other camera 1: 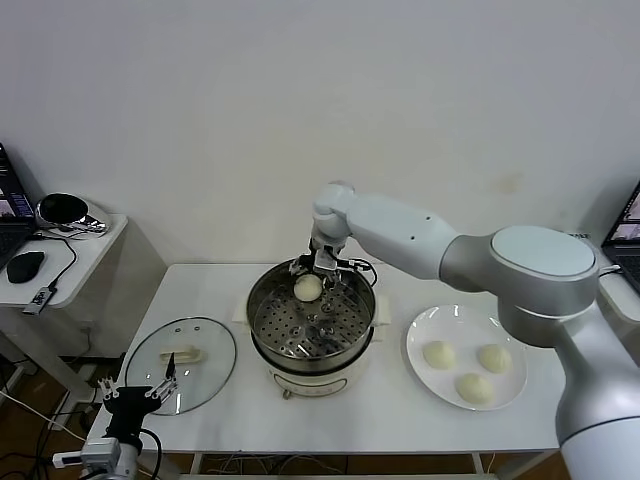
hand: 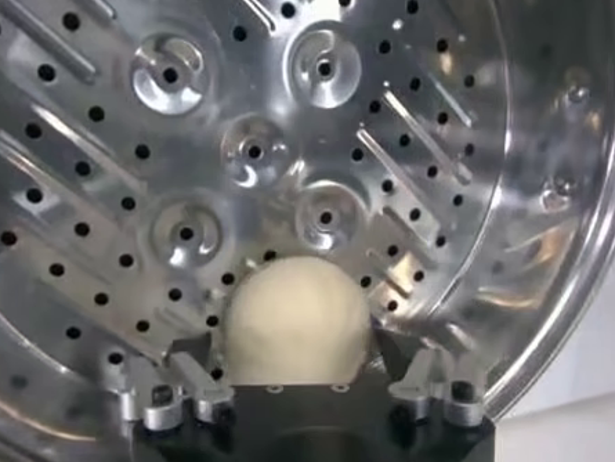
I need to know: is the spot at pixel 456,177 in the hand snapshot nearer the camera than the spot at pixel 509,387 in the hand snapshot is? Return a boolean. false
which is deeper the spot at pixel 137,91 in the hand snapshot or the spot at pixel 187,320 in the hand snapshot the spot at pixel 187,320 in the hand snapshot
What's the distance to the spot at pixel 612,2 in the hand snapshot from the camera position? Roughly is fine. ~0.18 metres
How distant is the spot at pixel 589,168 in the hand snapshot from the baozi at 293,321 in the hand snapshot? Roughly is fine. ~0.15 metres
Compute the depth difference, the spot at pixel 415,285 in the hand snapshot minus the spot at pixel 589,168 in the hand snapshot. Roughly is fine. ~0.05 metres
